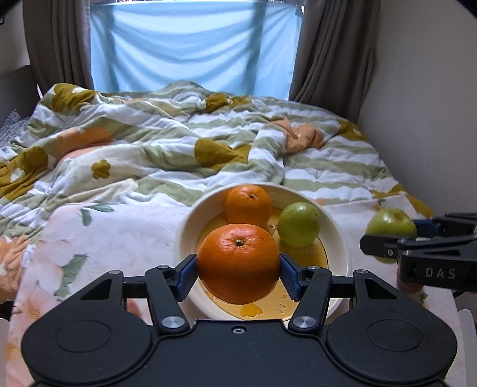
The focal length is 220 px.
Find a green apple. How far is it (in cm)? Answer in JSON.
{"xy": [298, 225], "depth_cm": 24.3}
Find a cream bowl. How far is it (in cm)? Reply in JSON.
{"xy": [197, 305], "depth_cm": 18.3}
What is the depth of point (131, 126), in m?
0.72
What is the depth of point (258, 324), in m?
0.06
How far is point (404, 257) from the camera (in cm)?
10.9
